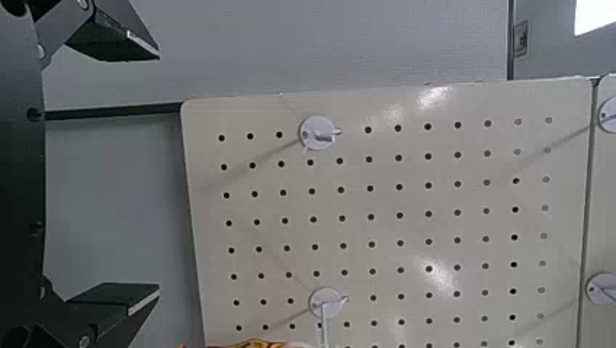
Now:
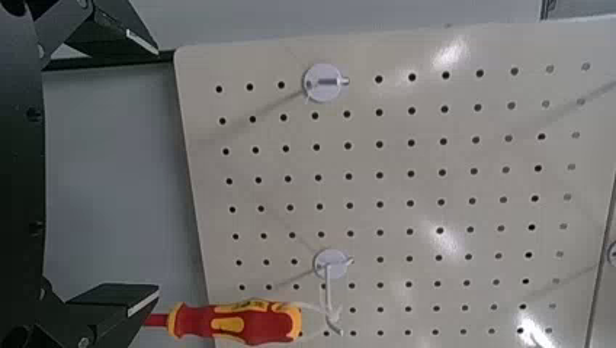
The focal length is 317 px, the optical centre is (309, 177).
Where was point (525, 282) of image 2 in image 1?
[511, 318]
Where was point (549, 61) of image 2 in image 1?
[518, 115]
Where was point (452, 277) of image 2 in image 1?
[443, 314]
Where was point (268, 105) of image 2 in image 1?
[266, 152]
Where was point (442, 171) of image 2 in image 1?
[428, 213]
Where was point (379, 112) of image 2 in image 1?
[369, 159]
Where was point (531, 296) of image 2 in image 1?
[518, 332]
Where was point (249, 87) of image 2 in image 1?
[249, 136]
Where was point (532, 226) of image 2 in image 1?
[514, 264]
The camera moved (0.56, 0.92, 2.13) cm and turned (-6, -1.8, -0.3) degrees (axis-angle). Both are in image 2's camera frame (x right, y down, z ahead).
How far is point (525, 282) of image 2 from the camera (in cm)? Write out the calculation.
Match in image 1: (511, 318)
Lens distortion: small
Without the rotation = (511, 318) rotated by (6, 1.8, 0.3) degrees = (516, 283)
Disparity in x = 516 - 525 = -9 px, too small to triangulate
Depth by eye ≈ 31.4 cm
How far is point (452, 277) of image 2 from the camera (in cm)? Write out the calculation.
Match in image 1: (443, 314)
Lens distortion: small
Without the rotation = (443, 314) rotated by (6, 1.8, 0.3) degrees = (449, 278)
Disparity in x = 449 - 452 = -3 px, too small to triangulate
Depth by eye ≈ 31.5 cm
